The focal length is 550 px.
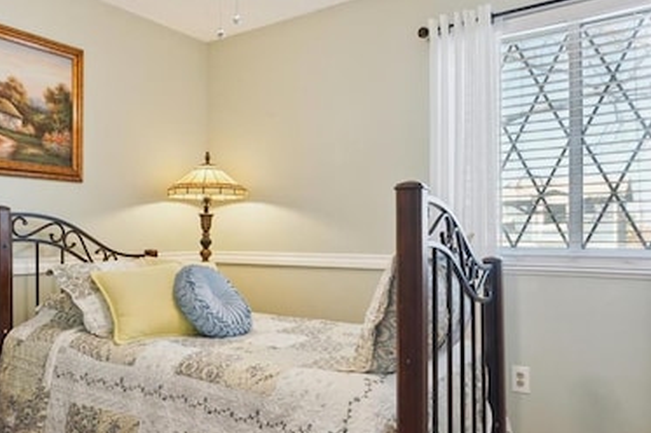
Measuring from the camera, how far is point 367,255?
3235mm

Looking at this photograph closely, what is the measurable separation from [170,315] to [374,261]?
1313 mm

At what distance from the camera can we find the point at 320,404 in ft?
5.14

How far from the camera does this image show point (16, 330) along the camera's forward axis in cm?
238

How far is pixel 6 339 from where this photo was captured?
2384mm

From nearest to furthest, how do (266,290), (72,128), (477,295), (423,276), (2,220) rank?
(423,276)
(477,295)
(2,220)
(72,128)
(266,290)

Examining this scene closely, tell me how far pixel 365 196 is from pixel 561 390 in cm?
139

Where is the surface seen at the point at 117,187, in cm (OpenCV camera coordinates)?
(-127, -17, 324)

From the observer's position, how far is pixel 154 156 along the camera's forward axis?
3484mm

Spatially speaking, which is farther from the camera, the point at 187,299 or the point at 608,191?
the point at 608,191

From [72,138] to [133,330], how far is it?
1.34 meters

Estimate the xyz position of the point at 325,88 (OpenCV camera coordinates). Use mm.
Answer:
(-14, -781, 3407)

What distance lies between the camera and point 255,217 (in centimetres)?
369

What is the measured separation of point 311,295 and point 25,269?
1647mm

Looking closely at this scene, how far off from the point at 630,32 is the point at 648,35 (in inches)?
2.8

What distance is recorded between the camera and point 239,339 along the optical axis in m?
2.26

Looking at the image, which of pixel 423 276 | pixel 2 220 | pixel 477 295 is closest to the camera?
pixel 423 276

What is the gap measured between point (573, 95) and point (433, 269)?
5.23ft

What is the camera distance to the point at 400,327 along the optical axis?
4.81 ft

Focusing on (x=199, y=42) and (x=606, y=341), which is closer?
(x=606, y=341)

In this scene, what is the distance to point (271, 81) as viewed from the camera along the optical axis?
11.9 ft

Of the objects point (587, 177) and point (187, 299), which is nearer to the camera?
point (187, 299)

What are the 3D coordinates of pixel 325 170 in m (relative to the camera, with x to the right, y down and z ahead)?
(-0.01, -0.28, 3.41)
